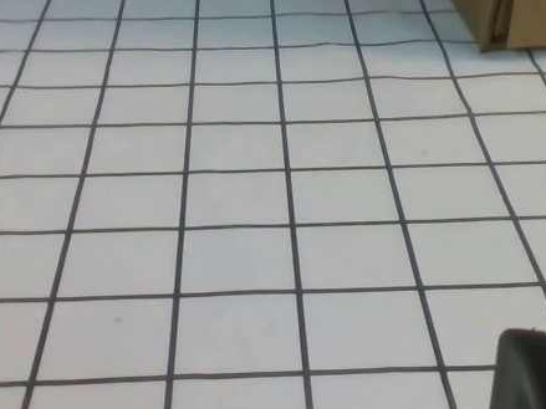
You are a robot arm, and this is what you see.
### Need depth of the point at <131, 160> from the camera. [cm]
34.7 cm.

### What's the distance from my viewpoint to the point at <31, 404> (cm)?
24.7 cm.

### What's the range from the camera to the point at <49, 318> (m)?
0.275 m.

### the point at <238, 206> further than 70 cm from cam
No.

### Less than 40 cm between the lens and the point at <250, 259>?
Yes.

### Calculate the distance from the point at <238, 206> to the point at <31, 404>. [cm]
11.7 cm.

